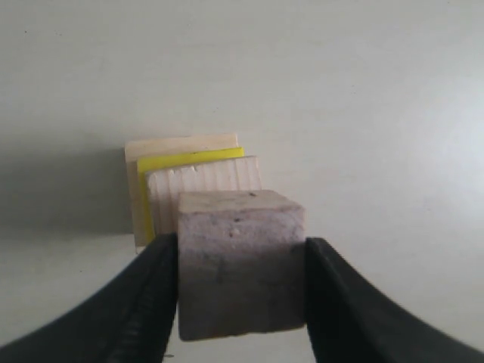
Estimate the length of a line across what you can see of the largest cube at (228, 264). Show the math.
True span ≈ 3.6 cm
Endpoints: (179, 265), (303, 264)
Span in pixels = √((303 − 179)² + (265 − 264)²) = 124 px
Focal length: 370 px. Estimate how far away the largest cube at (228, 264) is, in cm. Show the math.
Depth = focal length × true span ÷ span in pixels = 370 × 3.6 ÷ 124 = 10.7 cm
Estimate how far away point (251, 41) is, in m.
0.353
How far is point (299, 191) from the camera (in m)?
0.370
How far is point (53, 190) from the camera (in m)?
0.310
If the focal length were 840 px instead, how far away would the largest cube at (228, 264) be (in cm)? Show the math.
Depth = focal length × true span ÷ span in pixels = 840 × 3.6 ÷ 124 = 24.4 cm
